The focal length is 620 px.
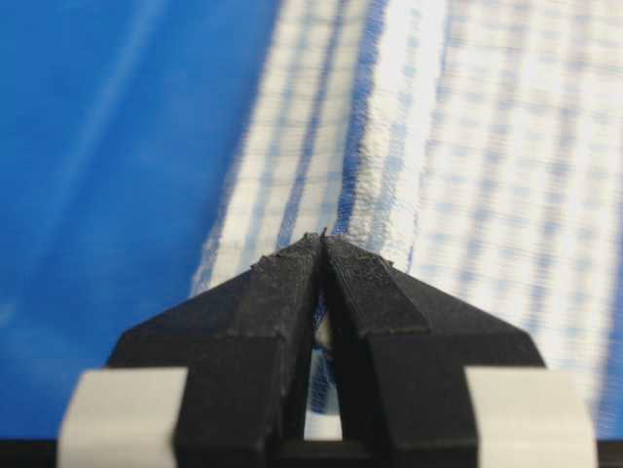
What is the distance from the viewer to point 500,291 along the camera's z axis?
0.226 m

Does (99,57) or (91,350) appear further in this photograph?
(99,57)

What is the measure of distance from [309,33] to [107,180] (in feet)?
0.349

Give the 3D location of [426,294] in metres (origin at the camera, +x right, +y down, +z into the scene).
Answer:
(0.021, 0.011, 0.102)

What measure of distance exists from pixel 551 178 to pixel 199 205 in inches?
5.45

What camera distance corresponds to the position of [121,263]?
9.10 inches

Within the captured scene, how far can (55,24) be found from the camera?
275mm

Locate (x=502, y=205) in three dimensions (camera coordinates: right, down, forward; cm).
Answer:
(7.8, -1.0, 23.9)

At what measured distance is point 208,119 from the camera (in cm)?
25.8

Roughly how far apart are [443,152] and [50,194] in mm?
156

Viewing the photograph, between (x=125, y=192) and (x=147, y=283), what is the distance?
3.9 cm

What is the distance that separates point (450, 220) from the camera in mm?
237

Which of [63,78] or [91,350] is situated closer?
[91,350]

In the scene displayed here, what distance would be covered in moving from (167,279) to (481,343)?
16.6 centimetres

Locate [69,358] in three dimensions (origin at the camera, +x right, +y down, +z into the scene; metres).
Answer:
(-0.081, 0.045, 0.218)

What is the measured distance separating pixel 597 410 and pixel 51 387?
0.614 feet

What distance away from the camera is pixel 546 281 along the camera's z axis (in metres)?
0.227

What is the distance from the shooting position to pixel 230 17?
0.278 metres

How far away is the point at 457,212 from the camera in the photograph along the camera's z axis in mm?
239

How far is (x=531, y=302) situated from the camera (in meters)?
0.224
